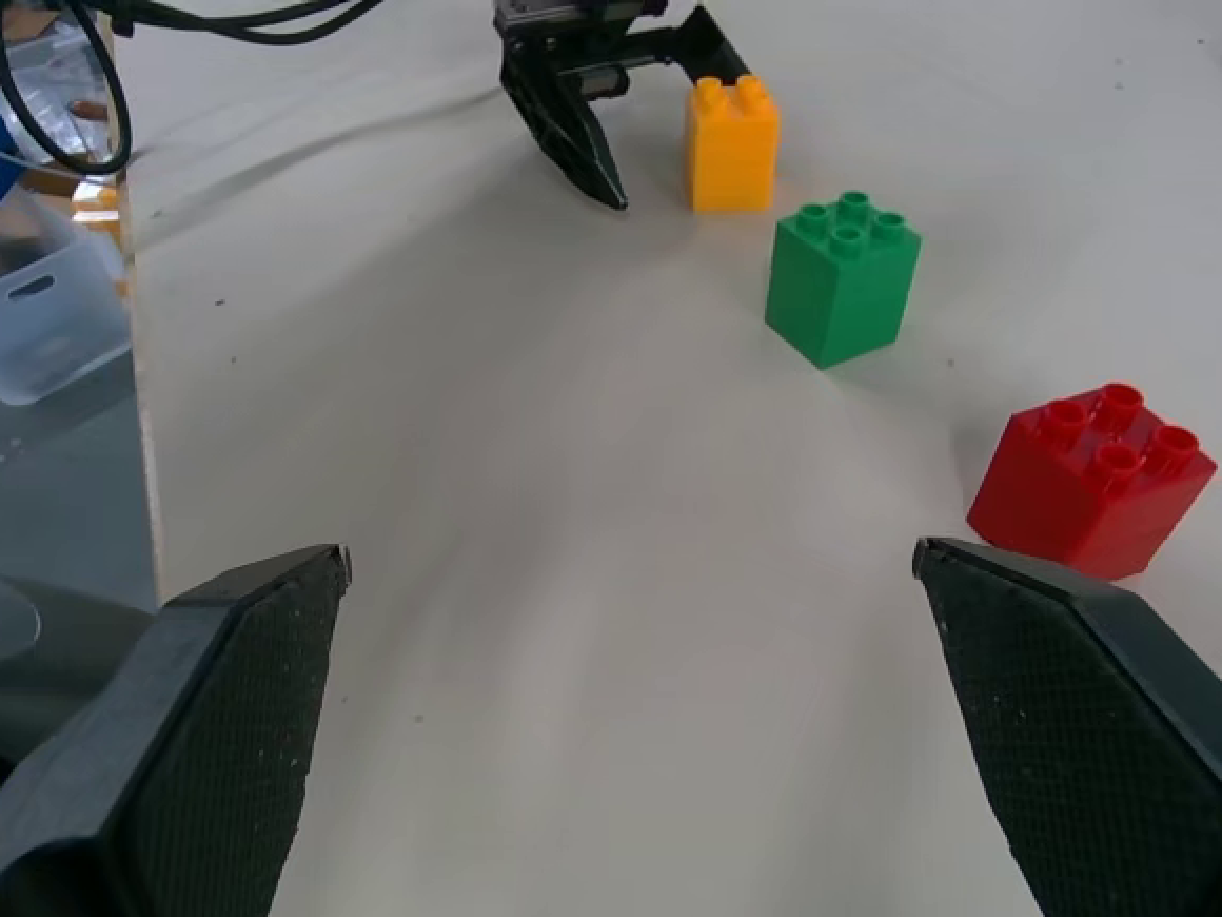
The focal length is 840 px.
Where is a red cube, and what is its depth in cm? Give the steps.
Position in the image: (1092, 479)
Edge pixels: (1007, 425), (1164, 540)
Size in the image = sqrt((1164 - 1007)^2 + (540 - 425)^2) = 195 px
Physical size: about 4.5 cm
Distance from the camera = focal length * physical size / size in the image = 840 * 4.5 / 195 = 19.4 cm
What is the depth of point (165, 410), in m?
0.264
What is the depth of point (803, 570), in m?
0.211
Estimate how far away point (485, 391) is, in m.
0.265
